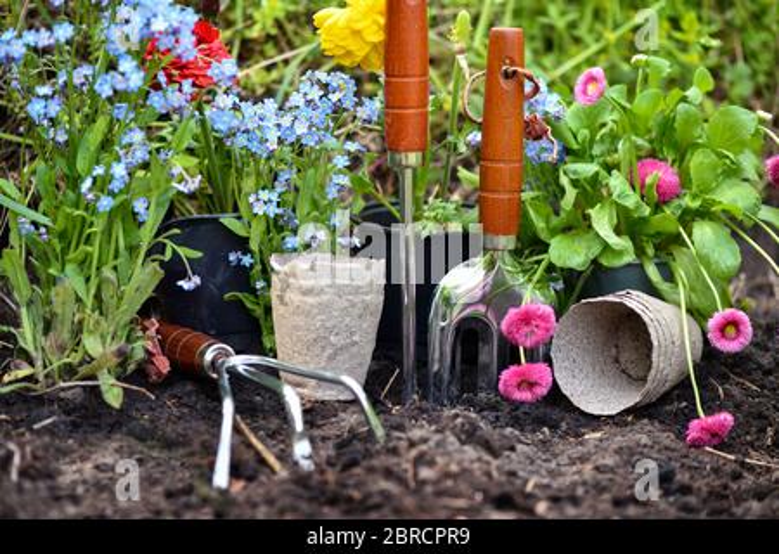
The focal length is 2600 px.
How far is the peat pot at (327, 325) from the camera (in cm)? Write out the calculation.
Edges: (327, 252), (327, 400)
True span ≈ 9.8 cm
Apparent span = 400 − 252 = 148 px
Depth = focal length × true span / apparent span = 2600 × 9.8 / 148 = 172.2 cm
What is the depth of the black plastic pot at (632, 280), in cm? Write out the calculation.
Edges: (584, 282), (670, 279)
True span ≈ 5.9 cm
Apparent span = √((670 − 584)² + (282 − 279)²) = 86 px
Depth = focal length × true span / apparent span = 2600 × 5.9 / 86 = 178.4 cm
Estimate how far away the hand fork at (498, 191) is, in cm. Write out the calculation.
Edges: (522, 30), (442, 401)
True span ≈ 25.5 cm
Apparent span = √((522 − 442)² + (401 − 30)²) = 380 px
Depth = focal length × true span / apparent span = 2600 × 25.5 / 380 = 174.5 cm
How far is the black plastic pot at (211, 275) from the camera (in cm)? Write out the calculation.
Edges: (220, 216), (220, 340)
True span ≈ 8.5 cm
Apparent span = 340 − 216 = 124 px
Depth = focal length × true span / apparent span = 2600 × 8.5 / 124 = 178.2 cm
